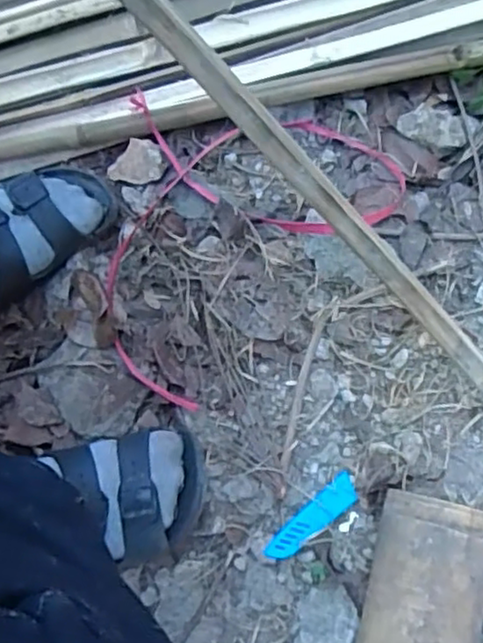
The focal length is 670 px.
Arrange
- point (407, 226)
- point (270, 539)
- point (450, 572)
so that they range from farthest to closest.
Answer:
point (407, 226) > point (270, 539) > point (450, 572)

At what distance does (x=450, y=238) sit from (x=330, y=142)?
0.537 ft

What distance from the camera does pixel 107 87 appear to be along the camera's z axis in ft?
2.23

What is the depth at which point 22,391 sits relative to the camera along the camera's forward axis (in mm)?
635

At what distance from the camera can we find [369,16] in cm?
67.1

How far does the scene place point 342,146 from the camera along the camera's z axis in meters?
0.71

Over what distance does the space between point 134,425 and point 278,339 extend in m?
0.16

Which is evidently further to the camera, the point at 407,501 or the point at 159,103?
the point at 159,103

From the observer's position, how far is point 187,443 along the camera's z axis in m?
0.60

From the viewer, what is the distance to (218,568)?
60.9 cm

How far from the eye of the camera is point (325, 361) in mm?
649

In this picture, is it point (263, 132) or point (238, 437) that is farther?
point (238, 437)

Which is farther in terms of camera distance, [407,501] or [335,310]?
[335,310]

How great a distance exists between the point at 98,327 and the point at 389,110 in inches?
15.40

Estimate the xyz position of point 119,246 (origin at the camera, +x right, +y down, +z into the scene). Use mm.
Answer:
(-124, -77, 680)

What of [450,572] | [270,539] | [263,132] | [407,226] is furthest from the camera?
[407,226]

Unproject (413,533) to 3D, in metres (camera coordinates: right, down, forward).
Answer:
(0.134, 0.164, 0.529)

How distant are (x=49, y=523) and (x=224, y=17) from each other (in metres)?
0.51

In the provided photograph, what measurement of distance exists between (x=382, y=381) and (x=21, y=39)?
0.51m

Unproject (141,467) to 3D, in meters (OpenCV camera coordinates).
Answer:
(-0.084, 0.123, 0.579)

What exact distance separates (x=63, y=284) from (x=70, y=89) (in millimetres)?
202

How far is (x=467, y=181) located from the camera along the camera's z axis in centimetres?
69.5

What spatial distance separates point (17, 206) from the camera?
25.16 inches
